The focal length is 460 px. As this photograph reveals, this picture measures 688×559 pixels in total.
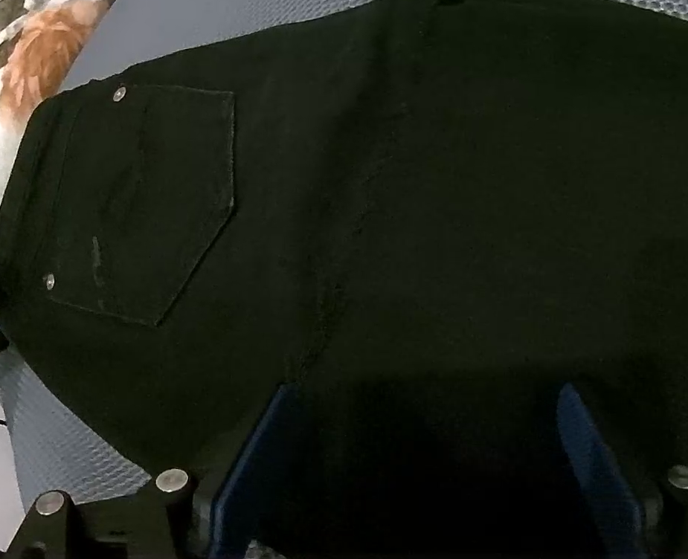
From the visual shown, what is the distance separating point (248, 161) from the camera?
0.590ft

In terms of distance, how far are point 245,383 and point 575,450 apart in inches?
4.26

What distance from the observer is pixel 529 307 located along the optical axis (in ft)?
0.391

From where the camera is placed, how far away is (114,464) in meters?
0.195

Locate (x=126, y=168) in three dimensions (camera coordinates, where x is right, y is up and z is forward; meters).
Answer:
(-0.114, 0.055, 0.213)

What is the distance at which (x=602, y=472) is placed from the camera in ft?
0.251

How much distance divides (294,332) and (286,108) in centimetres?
9.1

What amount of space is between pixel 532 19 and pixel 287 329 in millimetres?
141

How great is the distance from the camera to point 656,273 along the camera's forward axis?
0.104 meters

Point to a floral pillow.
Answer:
(2, 61)

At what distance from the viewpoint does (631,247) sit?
0.109 metres

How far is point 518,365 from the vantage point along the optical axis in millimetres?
116

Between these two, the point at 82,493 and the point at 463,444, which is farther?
the point at 82,493

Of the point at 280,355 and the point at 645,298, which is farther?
the point at 280,355

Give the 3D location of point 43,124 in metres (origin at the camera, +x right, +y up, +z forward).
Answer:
(-0.217, 0.104, 0.261)

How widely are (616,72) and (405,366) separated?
11.9cm

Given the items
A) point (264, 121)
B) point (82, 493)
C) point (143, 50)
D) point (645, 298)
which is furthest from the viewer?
point (143, 50)

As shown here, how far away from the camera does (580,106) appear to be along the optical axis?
0.413 ft
